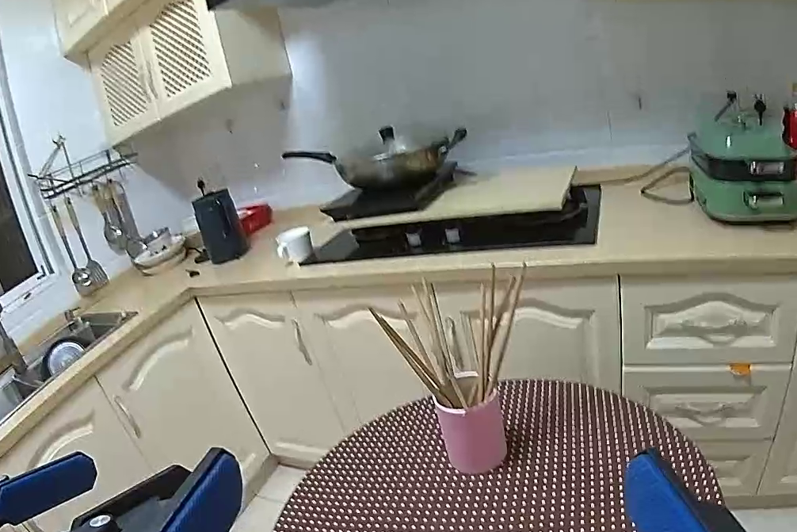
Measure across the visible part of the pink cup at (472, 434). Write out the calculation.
Actual span ≈ 7.7 cm
Edges: (443, 440), (503, 429)
Span in the image = √((503 − 443)² + (440 − 429)²) = 61 px
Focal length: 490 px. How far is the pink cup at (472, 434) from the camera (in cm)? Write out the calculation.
Depth = focal length × actual span ÷ span in the image = 490 × 7.7 ÷ 61 = 61.9 cm
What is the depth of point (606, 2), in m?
1.07
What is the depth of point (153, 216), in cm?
176.7
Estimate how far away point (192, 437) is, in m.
1.33
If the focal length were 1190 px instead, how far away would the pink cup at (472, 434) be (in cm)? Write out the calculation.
Depth = focal length × actual span ÷ span in the image = 1190 × 7.7 ÷ 61 = 150.2 cm
